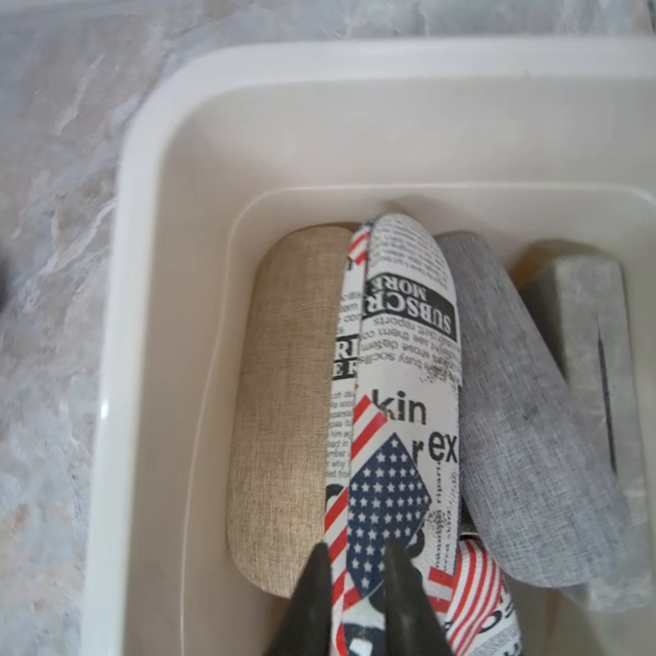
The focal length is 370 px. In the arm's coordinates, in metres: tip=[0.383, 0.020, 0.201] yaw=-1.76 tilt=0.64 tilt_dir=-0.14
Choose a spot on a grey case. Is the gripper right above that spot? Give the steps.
Grey case: pixel (526, 425)
Going straight down, the gripper lands at: (356, 540)
Error right in the image: about 0.073 m
Error up in the image: about 0.030 m
Image right, in the arm's axes = (cos(yaw), sin(yaw)) = (cos(-1.76), sin(-1.76)) = (-0.188, -0.982)
Image up, in the arm's axes = (-sin(yaw), cos(yaw)) = (0.982, -0.188)
Move = error right * image right + error up * image up = 0.073 * (-0.188, -0.982) + 0.030 * (0.982, -0.188) = (0.016, -0.077) m
Target = tip + move = (0.383, 0.020) + (0.016, -0.077) = (0.399, -0.057) m
Distance to move = sqrt(0.016^2 + (-0.077)^2) = 0.079 m
Lined up (within 0.02 m)? 0.079 >= 0.02, so no
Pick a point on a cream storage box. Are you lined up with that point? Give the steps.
Cream storage box: pixel (411, 62)
Going straight down, the gripper lands at: (356, 540)
Error right in the image: about 0.018 m
Error up in the image: about 0.141 m
Image right, in the arm's axes = (cos(yaw), sin(yaw)) = (cos(-1.76), sin(-1.76)) = (-0.188, -0.982)
Image up, in the arm's axes = (-sin(yaw), cos(yaw)) = (0.982, -0.188)
Move = error right * image right + error up * image up = 0.018 * (-0.188, -0.982) + 0.141 * (0.982, -0.188) = (0.135, -0.044) m
Target = tip + move = (0.383, 0.020) + (0.135, -0.044) = (0.518, -0.024) m
Distance to move = sqrt(0.135^2 + (-0.044)^2) = 0.142 m
Lined up (within 0.02 m)? 0.142 >= 0.02, so no
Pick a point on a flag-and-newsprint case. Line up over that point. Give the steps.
Flag-and-newsprint case: pixel (403, 369)
Going straight down, the gripper lands at: (356, 540)
Error right in the image: about 0.015 m
Error up in the image: about 0.049 m
Image right, in the arm's axes = (cos(yaw), sin(yaw)) = (cos(-1.76), sin(-1.76)) = (-0.188, -0.982)
Image up, in the arm's axes = (-sin(yaw), cos(yaw)) = (0.982, -0.188)
Move = error right * image right + error up * image up = 0.015 * (-0.188, -0.982) + 0.049 * (0.982, -0.188) = (0.045, -0.024) m
Target = tip + move = (0.383, 0.020) + (0.045, -0.024) = (0.428, -0.004) m
Distance to move = sqrt(0.045^2 + (-0.024)^2) = 0.051 m
Lined up to begin with (within 0.02 m)? 0.051 >= 0.02, so no
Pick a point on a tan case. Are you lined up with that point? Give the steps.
Tan case: pixel (281, 398)
Going straight down, the gripper lands at: (356, 540)
Error right in the image: about -0.035 m
Error up in the image: about 0.041 m
Image right, in the arm's axes = (cos(yaw), sin(yaw)) = (cos(-1.76), sin(-1.76)) = (-0.188, -0.982)
Image up, in the arm's axes = (-sin(yaw), cos(yaw)) = (0.982, -0.188)
Move = error right * image right + error up * image up = -0.035 * (-0.188, -0.982) + 0.041 * (0.982, -0.188) = (0.047, 0.027) m
Target = tip + move = (0.383, 0.020) + (0.047, 0.027) = (0.430, 0.047) m
Distance to move = sqrt(0.047^2 + 0.027^2) = 0.054 m
Lined up (within 0.02 m)? 0.054 >= 0.02, so no
